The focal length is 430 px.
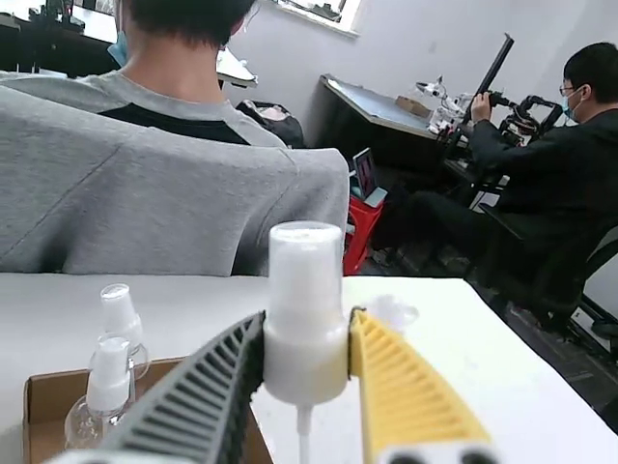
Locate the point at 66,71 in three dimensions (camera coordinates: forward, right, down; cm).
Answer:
(122.0, -68.1, -45.4)

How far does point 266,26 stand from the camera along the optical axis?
2298 mm

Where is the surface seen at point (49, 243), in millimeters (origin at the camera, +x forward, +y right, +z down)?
(461, -274, 10)

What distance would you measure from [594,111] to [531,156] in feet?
0.747

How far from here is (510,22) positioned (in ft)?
8.872

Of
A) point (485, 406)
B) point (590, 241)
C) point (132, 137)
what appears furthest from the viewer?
point (590, 241)

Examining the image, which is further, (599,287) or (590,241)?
(599,287)

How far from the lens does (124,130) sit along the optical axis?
16.38 inches

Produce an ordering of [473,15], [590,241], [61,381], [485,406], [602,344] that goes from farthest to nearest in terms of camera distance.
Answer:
1. [473,15]
2. [602,344]
3. [590,241]
4. [485,406]
5. [61,381]

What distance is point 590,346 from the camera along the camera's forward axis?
207.1cm

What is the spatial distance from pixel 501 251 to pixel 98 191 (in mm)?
1454

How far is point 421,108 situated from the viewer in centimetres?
235.2

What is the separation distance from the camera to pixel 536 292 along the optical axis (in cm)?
152.0

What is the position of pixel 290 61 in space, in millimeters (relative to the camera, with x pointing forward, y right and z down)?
(2433, -110, -959)

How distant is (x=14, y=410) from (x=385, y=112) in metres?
2.004

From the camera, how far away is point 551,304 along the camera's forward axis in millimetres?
1523

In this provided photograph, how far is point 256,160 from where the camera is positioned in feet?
1.567

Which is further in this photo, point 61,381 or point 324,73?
point 324,73

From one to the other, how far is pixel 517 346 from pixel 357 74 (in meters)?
2.211

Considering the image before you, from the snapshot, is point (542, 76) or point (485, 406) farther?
point (542, 76)

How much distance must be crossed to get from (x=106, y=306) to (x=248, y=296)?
297 mm

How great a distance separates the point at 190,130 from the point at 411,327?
1.328ft

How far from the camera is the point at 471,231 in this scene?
65.13 inches
